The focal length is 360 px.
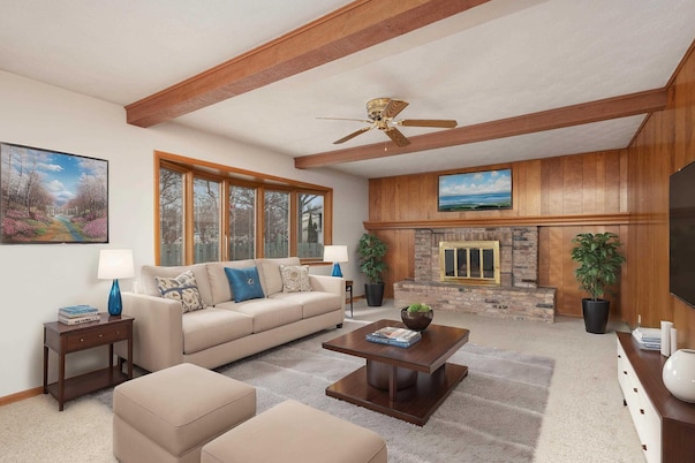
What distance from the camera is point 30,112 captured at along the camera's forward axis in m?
2.87

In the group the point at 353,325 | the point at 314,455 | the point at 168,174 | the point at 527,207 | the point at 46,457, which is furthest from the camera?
the point at 527,207

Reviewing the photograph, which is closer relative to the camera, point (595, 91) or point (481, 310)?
point (595, 91)

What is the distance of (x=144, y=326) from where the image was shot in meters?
3.06

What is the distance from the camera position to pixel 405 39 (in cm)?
225

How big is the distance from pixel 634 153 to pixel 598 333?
235 cm

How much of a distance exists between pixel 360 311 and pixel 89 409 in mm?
4119

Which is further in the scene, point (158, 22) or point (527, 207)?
point (527, 207)

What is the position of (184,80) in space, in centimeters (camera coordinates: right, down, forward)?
(-131, -122, 291)

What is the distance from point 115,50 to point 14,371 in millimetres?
2529

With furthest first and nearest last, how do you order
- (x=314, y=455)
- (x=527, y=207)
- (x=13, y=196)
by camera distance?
(x=527, y=207) > (x=13, y=196) > (x=314, y=455)

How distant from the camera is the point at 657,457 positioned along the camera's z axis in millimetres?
1713

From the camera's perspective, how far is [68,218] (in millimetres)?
3062

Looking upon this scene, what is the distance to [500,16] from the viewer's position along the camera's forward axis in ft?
6.74

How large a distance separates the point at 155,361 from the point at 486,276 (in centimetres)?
510

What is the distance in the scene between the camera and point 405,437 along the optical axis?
7.21 ft

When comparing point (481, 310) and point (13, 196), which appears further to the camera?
point (481, 310)

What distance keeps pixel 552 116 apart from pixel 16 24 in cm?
431

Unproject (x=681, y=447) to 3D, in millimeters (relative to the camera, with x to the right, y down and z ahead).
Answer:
(1486, 961, 1607)

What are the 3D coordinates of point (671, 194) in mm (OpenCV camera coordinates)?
(2358, -273, 2659)

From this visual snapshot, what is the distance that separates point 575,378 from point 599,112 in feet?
7.97

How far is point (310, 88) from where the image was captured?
3.13m

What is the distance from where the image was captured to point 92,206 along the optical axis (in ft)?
10.6
